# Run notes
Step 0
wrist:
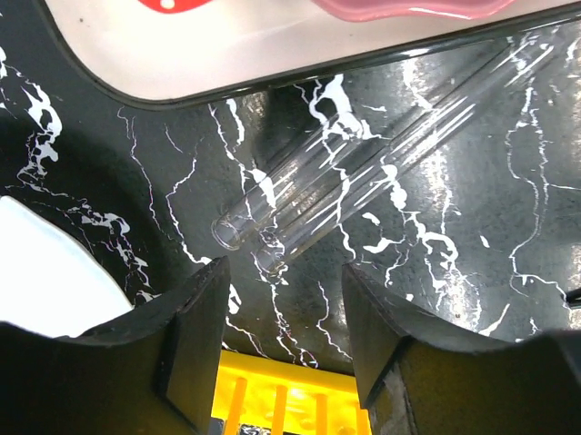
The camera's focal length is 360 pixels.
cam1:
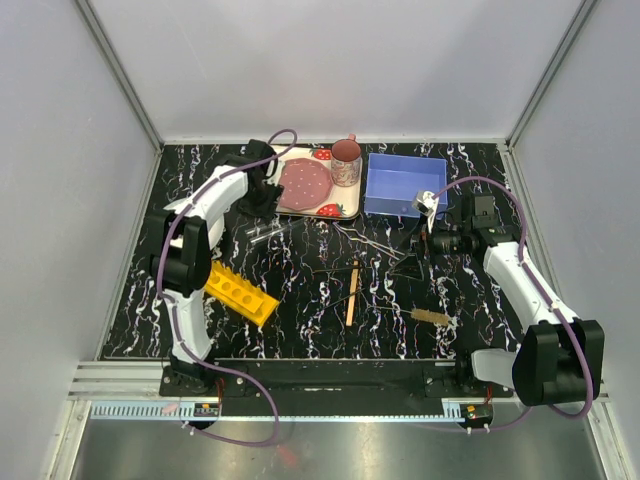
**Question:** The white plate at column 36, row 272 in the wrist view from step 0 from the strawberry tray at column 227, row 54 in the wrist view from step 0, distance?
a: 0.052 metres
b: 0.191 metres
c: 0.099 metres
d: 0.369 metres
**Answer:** b

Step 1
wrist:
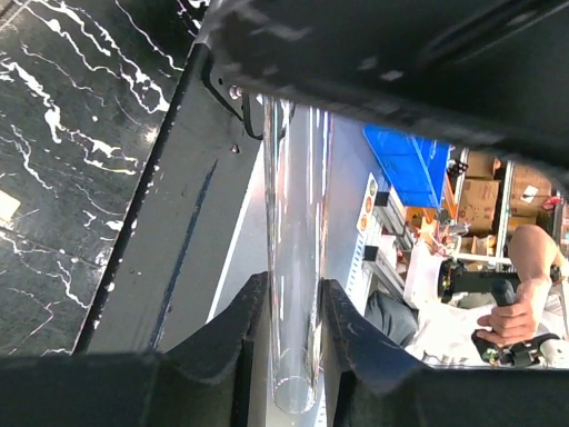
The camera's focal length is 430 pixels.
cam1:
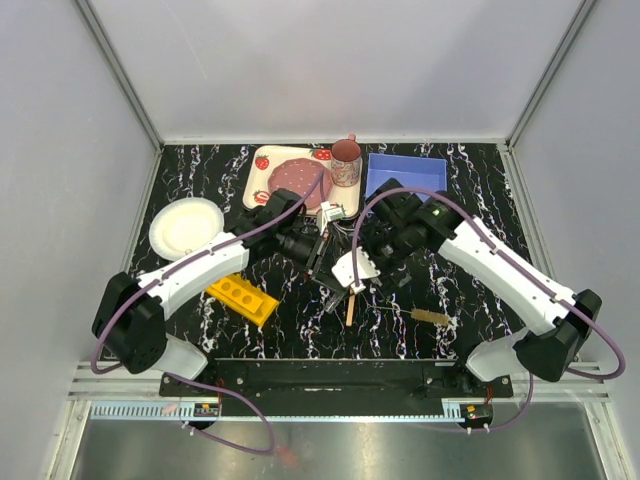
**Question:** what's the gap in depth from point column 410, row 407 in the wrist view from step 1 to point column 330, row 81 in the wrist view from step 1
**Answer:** 0.023 metres.

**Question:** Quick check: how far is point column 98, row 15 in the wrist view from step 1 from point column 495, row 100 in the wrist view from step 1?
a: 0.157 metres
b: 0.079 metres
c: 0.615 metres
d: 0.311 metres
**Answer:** d

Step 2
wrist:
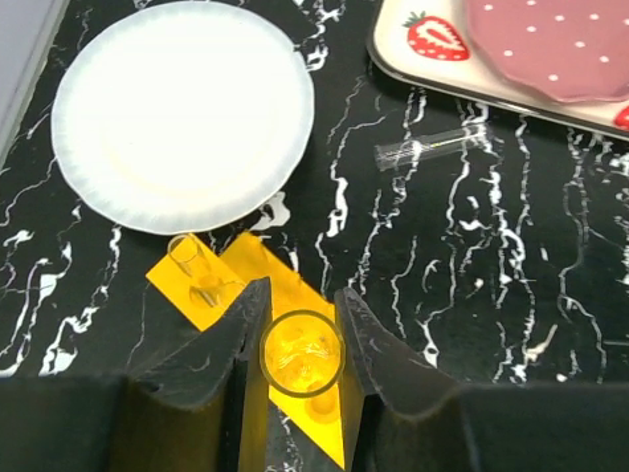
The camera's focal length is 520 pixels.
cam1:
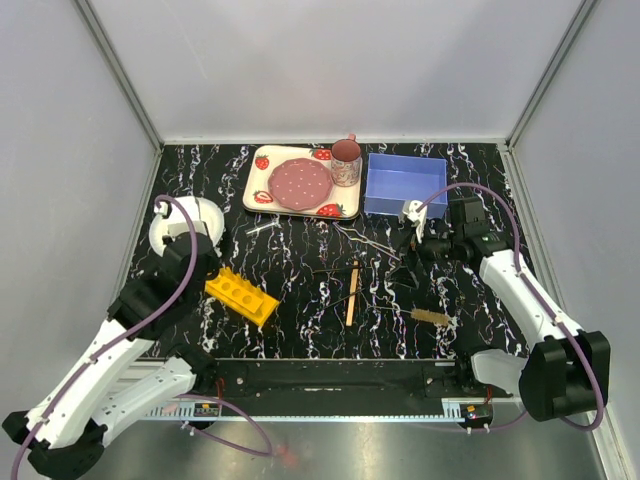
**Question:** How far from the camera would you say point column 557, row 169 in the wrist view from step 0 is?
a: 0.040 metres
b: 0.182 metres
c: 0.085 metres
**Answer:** b

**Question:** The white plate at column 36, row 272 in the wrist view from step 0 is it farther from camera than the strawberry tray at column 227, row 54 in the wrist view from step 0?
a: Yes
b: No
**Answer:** a

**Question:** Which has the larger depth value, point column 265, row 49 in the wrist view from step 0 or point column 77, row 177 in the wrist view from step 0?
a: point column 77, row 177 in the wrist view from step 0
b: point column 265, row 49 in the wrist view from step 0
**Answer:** a

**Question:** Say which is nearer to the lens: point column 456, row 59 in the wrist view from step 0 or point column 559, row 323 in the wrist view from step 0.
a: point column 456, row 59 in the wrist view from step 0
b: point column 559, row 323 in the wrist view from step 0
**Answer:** a

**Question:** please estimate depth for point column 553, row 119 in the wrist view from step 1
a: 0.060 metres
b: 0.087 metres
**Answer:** a

